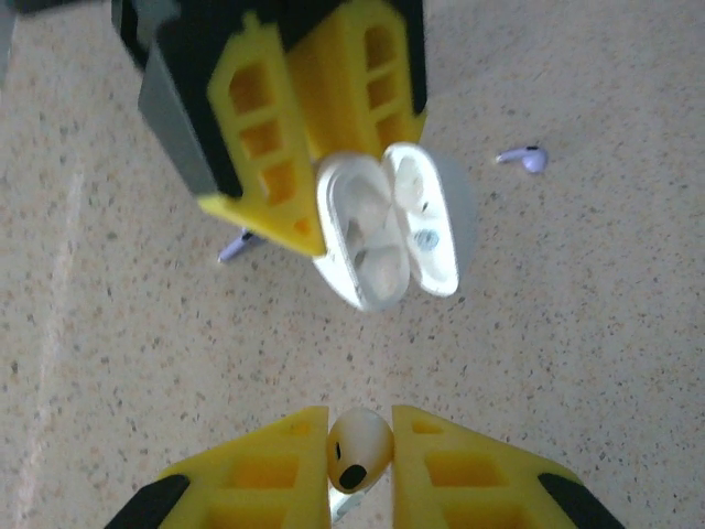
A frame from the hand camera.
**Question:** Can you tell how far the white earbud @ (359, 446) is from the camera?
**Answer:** Roughly 8.0 cm.

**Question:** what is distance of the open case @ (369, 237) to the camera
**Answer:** Roughly 12.3 cm.

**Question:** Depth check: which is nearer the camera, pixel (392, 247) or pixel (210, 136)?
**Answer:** Pixel (210, 136).

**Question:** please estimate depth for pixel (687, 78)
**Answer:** Roughly 33.4 cm.

